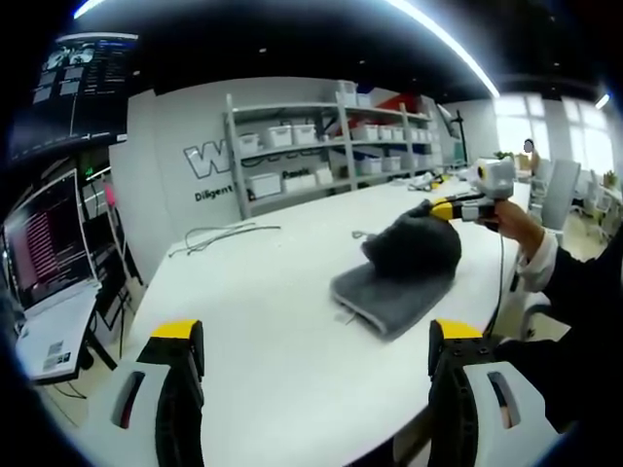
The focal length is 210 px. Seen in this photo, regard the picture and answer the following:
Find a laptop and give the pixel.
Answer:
(45,248)

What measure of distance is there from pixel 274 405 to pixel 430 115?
5588mm

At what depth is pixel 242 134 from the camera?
2522 mm

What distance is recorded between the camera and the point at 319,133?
123.54 inches

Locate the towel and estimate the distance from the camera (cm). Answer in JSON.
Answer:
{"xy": [397, 281], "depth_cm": 33.1}

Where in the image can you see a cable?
[216,236]

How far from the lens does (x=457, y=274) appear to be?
0.342 metres

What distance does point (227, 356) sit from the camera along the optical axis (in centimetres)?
25.6

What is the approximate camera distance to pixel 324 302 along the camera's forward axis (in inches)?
14.26

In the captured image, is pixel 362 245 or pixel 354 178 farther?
pixel 354 178

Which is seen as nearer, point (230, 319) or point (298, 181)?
point (230, 319)

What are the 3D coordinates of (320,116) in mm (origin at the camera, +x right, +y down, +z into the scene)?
(100, -1955, 3070)

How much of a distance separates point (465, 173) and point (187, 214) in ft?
10.256

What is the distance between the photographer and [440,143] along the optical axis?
14.968ft

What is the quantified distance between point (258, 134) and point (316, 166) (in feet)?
3.782

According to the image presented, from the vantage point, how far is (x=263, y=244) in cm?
71.2

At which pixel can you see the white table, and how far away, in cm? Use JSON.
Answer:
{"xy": [273, 302], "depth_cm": 38.5}

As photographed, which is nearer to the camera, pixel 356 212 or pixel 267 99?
pixel 356 212

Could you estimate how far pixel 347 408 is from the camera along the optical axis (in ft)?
0.538

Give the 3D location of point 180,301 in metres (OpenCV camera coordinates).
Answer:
(-0.333, 0.168, 0.417)

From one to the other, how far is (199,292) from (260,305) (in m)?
0.203
